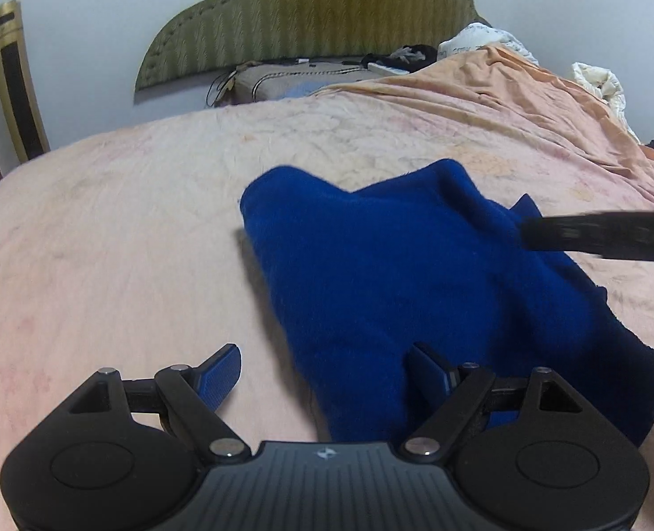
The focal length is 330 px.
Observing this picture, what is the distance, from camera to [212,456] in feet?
0.19

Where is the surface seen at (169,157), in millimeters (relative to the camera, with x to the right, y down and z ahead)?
(-219, -151, 409)

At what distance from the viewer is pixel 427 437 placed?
0.06 metres

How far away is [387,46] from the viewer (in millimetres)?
1409

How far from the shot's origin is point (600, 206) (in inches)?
12.84

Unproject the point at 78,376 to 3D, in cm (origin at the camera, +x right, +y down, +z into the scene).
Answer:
(-16.3, 7.2, 16.5)

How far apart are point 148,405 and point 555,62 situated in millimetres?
2436

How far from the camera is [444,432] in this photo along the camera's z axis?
0.212ft

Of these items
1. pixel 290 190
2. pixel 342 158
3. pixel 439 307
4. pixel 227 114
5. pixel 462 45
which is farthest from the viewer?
pixel 462 45

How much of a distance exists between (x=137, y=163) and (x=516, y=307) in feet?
1.57

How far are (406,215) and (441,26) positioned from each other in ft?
6.14

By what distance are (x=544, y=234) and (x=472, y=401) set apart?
0.345ft

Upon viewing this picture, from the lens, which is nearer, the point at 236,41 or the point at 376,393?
the point at 376,393

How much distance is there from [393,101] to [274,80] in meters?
0.54

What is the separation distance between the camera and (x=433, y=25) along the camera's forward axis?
1.41 m

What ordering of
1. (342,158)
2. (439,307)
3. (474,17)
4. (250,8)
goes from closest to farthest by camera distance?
1. (439,307)
2. (342,158)
3. (250,8)
4. (474,17)

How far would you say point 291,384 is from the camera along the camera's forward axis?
177 mm

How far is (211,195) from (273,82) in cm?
77.5

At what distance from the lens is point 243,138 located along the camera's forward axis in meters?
0.45

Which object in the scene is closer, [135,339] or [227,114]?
[135,339]

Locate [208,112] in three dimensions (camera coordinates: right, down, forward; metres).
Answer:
(-0.227, -0.293, 0.564)

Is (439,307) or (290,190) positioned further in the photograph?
(290,190)

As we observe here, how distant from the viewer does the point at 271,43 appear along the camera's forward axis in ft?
3.87
